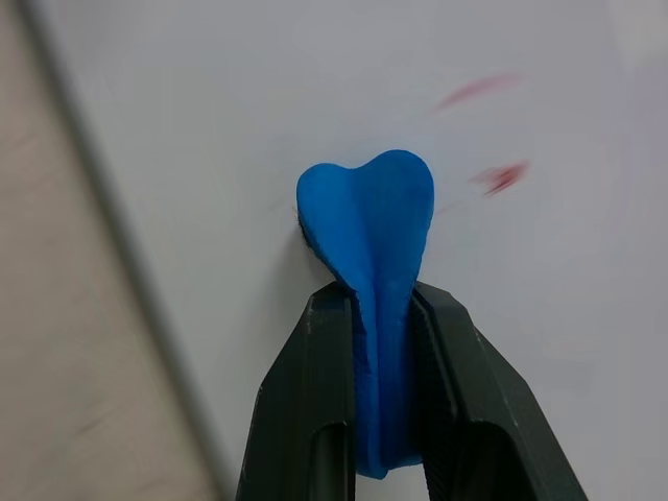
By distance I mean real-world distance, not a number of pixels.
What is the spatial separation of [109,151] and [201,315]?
0.061m

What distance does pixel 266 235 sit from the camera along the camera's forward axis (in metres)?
0.119

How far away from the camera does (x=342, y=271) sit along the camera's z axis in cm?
8.8

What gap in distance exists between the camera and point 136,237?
132mm

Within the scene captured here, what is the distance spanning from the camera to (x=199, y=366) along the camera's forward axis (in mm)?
128

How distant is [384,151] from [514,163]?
0.033 metres

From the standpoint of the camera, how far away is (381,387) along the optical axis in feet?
0.254

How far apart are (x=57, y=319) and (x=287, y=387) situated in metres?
0.084

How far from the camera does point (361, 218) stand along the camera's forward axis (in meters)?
0.098

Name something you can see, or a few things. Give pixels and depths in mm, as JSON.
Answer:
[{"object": "blue eraser", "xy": [367, 224], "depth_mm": 97}]

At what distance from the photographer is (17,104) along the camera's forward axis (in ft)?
0.414

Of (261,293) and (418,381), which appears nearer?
(418,381)

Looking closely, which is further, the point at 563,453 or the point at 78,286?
the point at 78,286

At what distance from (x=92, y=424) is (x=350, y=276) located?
0.083 m

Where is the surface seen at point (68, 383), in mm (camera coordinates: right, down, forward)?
(-69, 36, 109)

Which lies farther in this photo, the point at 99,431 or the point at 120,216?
the point at 120,216

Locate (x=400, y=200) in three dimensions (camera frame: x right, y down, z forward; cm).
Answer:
(1.7, -1.2, 9.7)

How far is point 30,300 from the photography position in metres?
0.110
